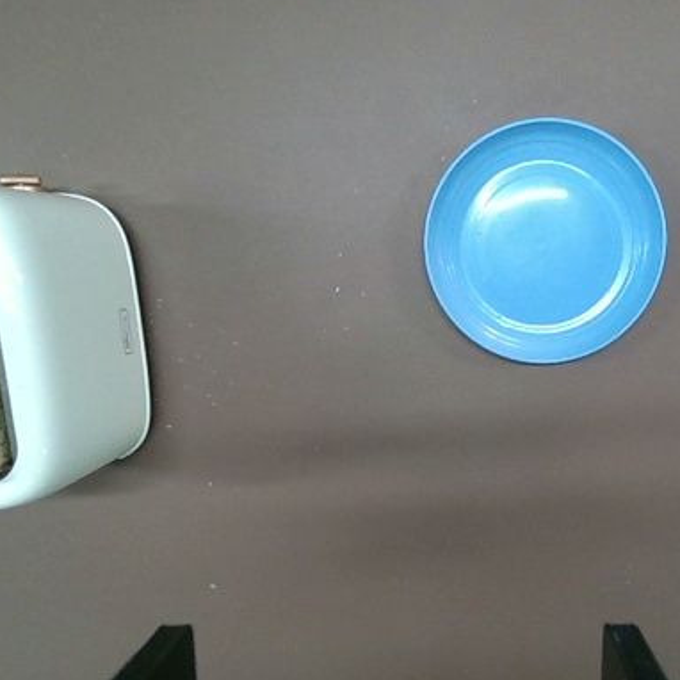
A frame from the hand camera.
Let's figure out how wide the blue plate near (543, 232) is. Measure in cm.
19.8 cm

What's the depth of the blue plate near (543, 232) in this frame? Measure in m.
0.581 m

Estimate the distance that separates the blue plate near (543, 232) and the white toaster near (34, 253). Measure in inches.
15.0 in

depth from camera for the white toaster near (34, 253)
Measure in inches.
18.1 in

